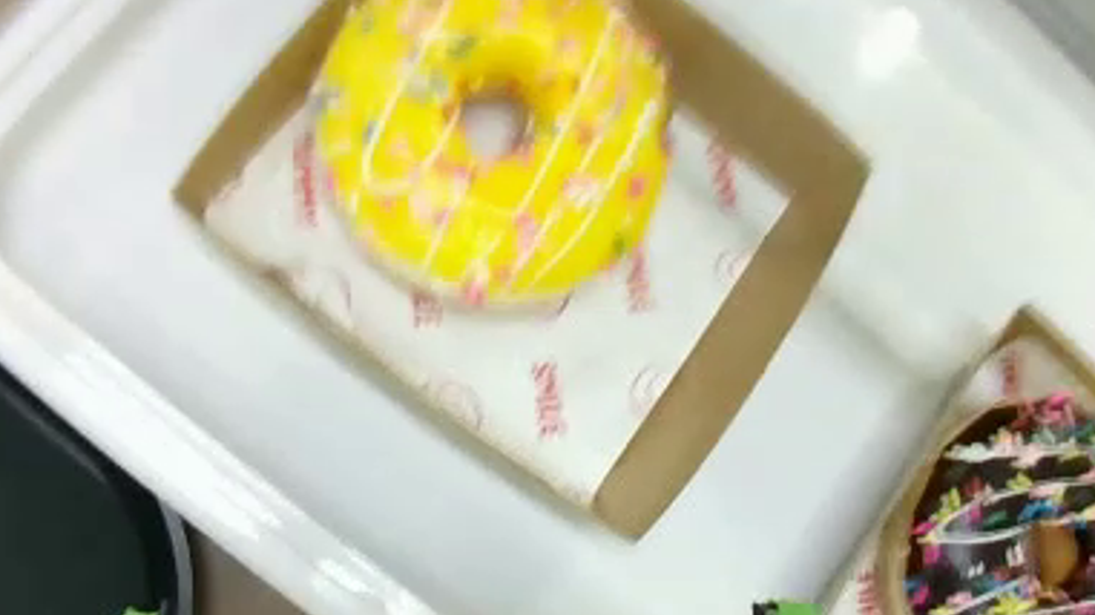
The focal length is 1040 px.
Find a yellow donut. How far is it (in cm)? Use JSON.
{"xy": [487, 21], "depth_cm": 25.2}
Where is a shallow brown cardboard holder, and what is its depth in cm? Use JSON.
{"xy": [728, 93], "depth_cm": 28.5}
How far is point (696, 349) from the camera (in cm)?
28.5
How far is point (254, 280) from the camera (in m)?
0.26
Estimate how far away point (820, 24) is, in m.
0.32
